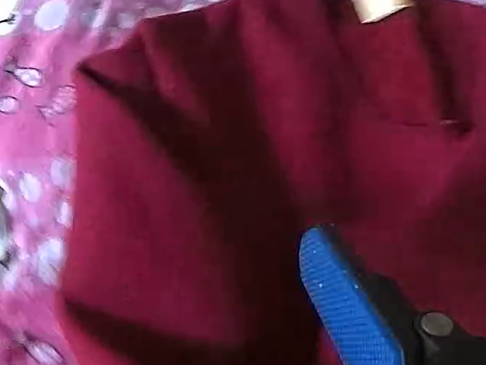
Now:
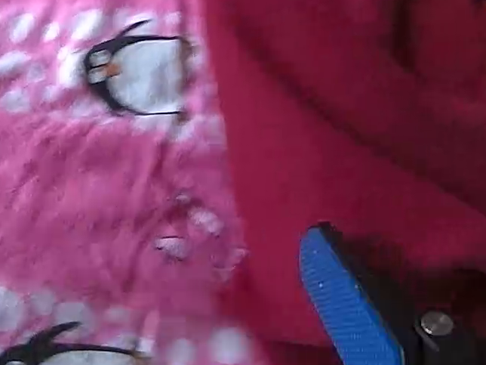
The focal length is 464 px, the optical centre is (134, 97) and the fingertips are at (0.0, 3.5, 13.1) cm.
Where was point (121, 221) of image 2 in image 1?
out of view
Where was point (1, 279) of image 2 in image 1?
out of view
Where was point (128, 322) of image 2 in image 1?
out of view
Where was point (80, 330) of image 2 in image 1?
out of view
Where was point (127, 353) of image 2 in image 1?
out of view
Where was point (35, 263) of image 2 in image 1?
out of view
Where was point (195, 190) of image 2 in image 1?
[29, 328]
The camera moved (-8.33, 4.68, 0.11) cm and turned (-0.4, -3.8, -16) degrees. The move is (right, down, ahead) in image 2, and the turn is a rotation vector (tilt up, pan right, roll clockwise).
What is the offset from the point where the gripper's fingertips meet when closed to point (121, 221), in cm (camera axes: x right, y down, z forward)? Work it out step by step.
In image 1: out of view, so can't triangulate
Depth by eye: about 16.6 cm
Right of the camera = (x - centre x) * depth / focal length = (121 - 134) * 16.6 / 464 = -0.5 cm
Down from the camera = (y - centre y) * depth / focal length = (221 - 97) * 16.6 / 464 = 4.4 cm
Offset = (right, down, depth) - fingertips = (-0.5, 4.4, 16.6) - (0.0, 3.5, 13.1) = (-0.5, 0.9, 3.5) cm
If I closed now, would that point be between the fingertips? no
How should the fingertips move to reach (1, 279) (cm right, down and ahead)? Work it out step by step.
In image 1: out of view, so can't triangulate
Depth by eye: about 14.1 cm
Right of the camera: about -4.4 cm
Down from the camera: about 6.0 cm
Offset = (right, down, depth) - fingertips = (-4.4, 6.0, 14.1) - (0.0, 3.5, 13.1) = (-4.4, 2.5, 1.0) cm
If I closed now, would that point be between the fingertips? no
